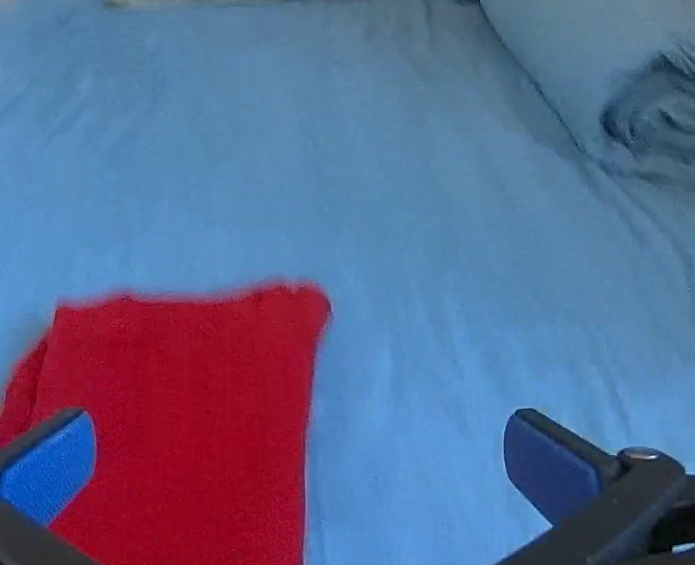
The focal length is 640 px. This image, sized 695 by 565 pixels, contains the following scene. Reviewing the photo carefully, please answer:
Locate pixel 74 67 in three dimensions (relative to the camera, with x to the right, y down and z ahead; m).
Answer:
(-0.508, -0.409, 1.086)

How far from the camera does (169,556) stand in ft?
1.235

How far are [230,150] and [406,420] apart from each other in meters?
0.477

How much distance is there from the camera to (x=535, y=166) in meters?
0.790

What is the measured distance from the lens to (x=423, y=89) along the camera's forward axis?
987 millimetres

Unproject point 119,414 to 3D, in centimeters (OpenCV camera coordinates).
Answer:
(-17.6, 10.3, 47.1)

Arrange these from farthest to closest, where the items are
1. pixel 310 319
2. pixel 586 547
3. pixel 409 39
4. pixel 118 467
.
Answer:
1. pixel 409 39
2. pixel 310 319
3. pixel 118 467
4. pixel 586 547

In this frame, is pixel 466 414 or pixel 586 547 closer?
pixel 586 547

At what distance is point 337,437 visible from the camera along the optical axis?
468 mm

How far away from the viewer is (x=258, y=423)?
0.472 m

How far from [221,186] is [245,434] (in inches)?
14.55

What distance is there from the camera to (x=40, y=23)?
1.301 meters

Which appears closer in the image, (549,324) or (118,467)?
(118,467)

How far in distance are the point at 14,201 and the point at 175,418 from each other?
427 millimetres

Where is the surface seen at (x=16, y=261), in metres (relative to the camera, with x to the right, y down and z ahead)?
(-0.352, -0.023, 0.624)

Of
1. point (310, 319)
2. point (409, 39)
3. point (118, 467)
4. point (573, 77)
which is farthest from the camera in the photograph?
point (409, 39)

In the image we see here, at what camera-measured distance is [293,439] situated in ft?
1.510

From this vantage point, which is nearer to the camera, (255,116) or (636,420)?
(636,420)

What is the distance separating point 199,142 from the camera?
2.730 ft

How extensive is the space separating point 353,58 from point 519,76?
0.295 m

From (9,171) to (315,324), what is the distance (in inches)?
20.37

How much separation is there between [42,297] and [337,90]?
578 mm

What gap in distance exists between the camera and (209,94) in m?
0.961
